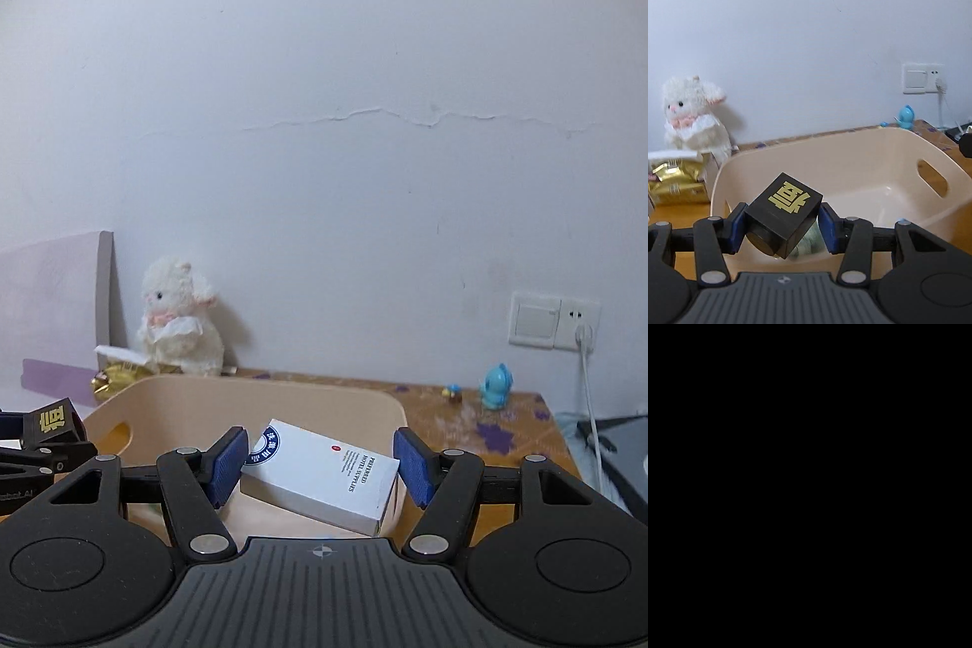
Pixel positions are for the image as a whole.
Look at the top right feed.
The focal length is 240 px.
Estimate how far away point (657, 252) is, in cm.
6.8
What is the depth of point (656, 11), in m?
0.47
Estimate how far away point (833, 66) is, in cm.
58.3
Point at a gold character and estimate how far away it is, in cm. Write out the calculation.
Pixel: (786, 199)
Edge pixels: (778, 190), (800, 206)
Size in the image = sqrt((800 - 778)^2 + (206 - 190)^2) = 27 px
Actual size ≈ 1.6 cm
Depth = focal length * actual size / size in the image = 240 * 1.6 / 27 = 14.2 cm
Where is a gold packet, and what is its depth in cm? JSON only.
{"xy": [675, 188], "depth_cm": 42.5}
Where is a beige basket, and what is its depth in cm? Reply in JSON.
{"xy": [959, 188], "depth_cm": 23.5}
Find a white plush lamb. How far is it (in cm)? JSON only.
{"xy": [694, 121], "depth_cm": 49.1}
